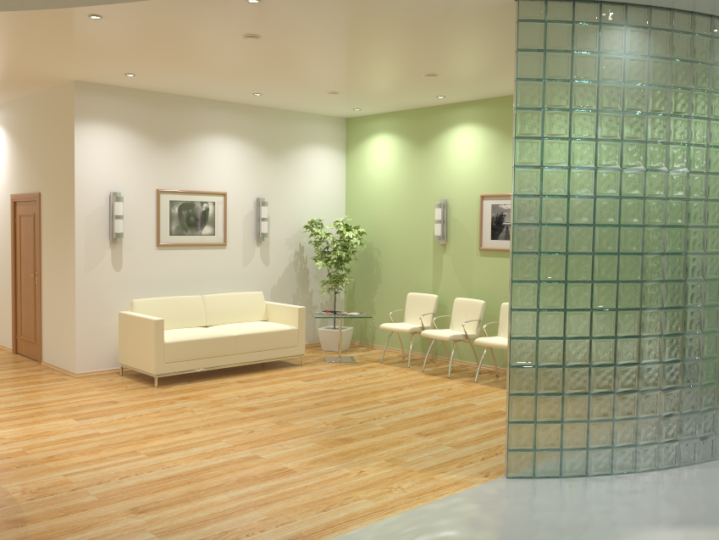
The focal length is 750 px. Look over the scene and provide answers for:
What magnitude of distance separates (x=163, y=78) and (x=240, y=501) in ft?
16.7

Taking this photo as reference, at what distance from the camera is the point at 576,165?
5254 millimetres

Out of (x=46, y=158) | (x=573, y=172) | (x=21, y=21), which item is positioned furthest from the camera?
(x=46, y=158)

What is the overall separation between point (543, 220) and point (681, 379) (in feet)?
5.39

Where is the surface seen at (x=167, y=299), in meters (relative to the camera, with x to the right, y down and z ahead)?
(-2.29, 0.35, 8.91)

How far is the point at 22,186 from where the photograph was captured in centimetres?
961

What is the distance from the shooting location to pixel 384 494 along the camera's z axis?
5000 millimetres

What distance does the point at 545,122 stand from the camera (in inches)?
205

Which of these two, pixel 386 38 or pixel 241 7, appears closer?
pixel 241 7

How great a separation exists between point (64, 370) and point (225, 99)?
386cm

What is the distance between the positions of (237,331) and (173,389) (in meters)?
1.14

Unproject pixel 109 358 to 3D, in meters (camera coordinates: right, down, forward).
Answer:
(-2.94, 1.03, 8.80)

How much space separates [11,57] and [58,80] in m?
1.21

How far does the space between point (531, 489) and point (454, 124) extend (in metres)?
5.61

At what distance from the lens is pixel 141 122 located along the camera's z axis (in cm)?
891

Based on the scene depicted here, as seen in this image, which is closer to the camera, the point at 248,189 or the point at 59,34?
the point at 59,34

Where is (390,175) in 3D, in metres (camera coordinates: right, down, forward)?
(0.44, -1.32, 10.50)

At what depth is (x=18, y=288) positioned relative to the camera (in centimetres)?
986

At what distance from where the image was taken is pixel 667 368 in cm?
557

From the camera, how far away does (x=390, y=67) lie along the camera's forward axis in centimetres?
748

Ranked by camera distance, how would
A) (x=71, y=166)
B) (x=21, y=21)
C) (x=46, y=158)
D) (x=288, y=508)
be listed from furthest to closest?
(x=46, y=158) → (x=71, y=166) → (x=21, y=21) → (x=288, y=508)

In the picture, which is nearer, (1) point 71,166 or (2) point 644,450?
(2) point 644,450

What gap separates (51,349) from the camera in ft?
29.7
